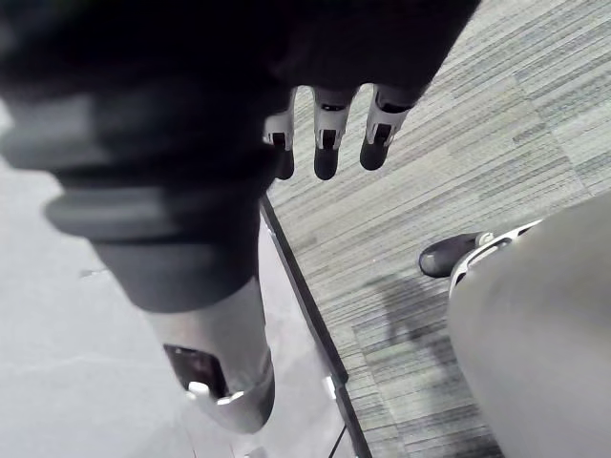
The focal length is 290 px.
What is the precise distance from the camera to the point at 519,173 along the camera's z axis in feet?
1.85

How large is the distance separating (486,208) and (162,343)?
0.66 meters

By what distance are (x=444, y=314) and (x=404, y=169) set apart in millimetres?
321

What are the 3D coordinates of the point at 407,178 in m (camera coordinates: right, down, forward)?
(0.242, -0.133, 0.642)

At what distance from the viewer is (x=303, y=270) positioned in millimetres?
725

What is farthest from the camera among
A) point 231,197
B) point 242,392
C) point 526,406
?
point 526,406

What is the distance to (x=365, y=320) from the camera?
2.143 ft

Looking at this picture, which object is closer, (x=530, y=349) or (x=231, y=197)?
(x=231, y=197)

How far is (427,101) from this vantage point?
0.64 meters

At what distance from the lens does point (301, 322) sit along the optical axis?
682 mm

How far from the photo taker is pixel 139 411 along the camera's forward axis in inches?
11.29

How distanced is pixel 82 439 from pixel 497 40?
0.91 m

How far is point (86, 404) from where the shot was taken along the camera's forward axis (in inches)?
9.91

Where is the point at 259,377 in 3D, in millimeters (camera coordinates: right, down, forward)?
(-11, 39, 81)

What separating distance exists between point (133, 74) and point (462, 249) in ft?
1.92

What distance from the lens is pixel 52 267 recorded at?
28.5 centimetres

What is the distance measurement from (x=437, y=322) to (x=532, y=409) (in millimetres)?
513

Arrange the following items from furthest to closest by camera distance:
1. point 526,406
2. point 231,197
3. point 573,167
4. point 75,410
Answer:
point 573,167 > point 75,410 > point 526,406 > point 231,197

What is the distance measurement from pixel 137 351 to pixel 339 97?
1.085 ft

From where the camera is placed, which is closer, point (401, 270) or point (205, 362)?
point (205, 362)

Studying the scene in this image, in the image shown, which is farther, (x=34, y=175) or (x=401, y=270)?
(x=401, y=270)

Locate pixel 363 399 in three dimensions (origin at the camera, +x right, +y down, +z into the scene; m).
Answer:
(0.145, 0.356, 0.639)

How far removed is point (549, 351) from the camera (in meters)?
0.13
